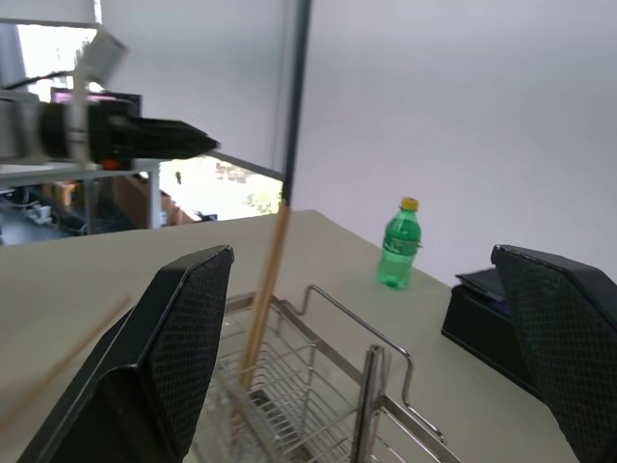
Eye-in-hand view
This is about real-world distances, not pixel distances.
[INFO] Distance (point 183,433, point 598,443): 73 mm
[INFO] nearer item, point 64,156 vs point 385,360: point 385,360
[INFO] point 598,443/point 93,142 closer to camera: point 598,443
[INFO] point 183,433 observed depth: 68 mm
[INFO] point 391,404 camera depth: 234 mm
